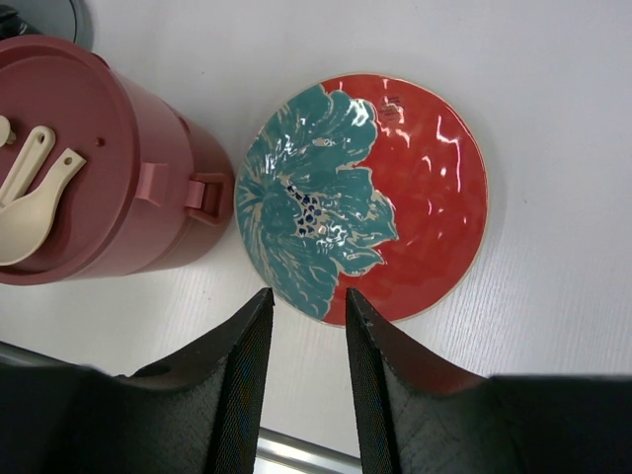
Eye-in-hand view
* **the round red ceramic plate near (360,192) forward distance from tips along the tool axis:** 17 cm
* **sideways offset of the round red ceramic plate near (360,192) from fingertips:** Right by 4 cm
